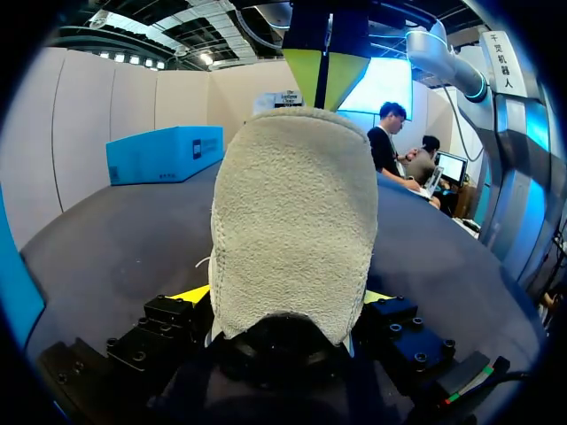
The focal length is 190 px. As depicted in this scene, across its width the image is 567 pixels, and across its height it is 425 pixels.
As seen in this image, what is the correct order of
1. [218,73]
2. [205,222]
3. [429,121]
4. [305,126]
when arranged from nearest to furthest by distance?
[305,126], [205,222], [429,121], [218,73]

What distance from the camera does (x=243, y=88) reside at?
2073 mm

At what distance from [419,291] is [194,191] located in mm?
401

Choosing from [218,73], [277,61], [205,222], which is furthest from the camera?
[218,73]

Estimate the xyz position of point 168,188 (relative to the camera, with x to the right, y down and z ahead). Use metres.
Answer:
(-0.259, -0.066, 0.372)

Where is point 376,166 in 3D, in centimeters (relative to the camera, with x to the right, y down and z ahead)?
(69.0, -36.9, 119.9)

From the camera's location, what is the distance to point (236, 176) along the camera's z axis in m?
0.061

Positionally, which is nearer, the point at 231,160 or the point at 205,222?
the point at 231,160

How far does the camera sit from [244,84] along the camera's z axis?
2.042 metres

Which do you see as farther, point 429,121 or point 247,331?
point 429,121

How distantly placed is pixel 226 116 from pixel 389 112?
2.069 meters

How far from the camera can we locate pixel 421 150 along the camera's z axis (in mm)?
1421

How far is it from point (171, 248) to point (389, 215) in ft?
1.095

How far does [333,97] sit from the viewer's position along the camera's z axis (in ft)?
0.243

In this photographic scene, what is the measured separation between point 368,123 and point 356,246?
2.133m

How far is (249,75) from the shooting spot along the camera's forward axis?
197.9 cm

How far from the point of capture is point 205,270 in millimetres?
158

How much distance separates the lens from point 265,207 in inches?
2.39

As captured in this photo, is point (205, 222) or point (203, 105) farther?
point (203, 105)

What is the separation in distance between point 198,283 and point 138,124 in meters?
2.613

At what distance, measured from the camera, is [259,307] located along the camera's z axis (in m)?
0.062

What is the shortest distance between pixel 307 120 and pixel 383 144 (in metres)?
1.447

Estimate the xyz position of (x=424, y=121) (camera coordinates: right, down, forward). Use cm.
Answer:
(178.2, -118.7, 159.4)
